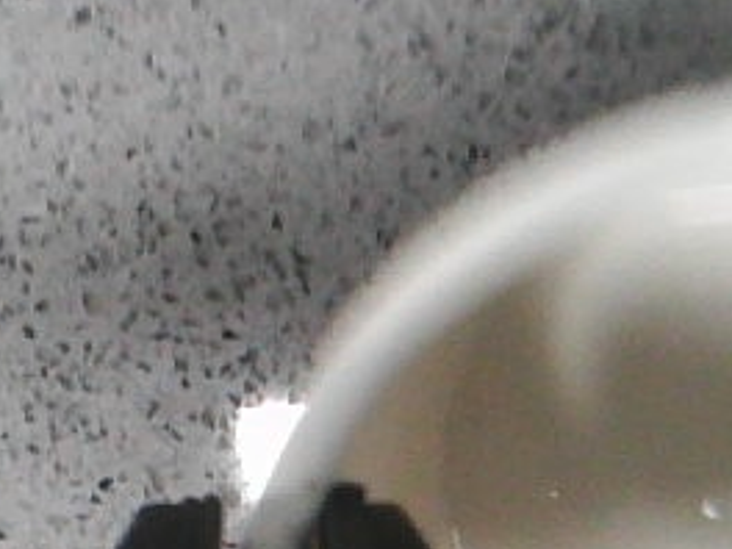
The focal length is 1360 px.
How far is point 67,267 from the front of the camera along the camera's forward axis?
20.2 centimetres

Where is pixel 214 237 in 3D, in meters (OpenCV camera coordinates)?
(-0.022, -0.005, 0.198)

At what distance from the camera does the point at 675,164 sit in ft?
0.53

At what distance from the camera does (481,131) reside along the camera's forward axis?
0.19 metres

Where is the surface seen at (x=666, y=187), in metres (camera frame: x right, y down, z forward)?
(0.037, -0.011, 0.170)

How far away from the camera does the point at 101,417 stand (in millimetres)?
203

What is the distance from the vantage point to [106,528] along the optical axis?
205mm

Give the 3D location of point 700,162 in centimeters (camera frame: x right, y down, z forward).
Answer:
(3.8, -1.3, 15.8)

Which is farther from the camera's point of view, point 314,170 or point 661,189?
point 314,170

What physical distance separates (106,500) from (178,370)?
0.02m

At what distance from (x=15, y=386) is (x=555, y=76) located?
9.2 cm

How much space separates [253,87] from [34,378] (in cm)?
5.6

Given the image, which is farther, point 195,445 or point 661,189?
point 195,445

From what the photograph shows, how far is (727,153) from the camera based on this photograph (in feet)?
0.50

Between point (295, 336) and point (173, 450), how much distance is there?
0.03m

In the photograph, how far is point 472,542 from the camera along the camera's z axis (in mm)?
185

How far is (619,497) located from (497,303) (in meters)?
0.03

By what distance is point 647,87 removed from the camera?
0.19m

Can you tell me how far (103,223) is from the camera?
20.0 cm
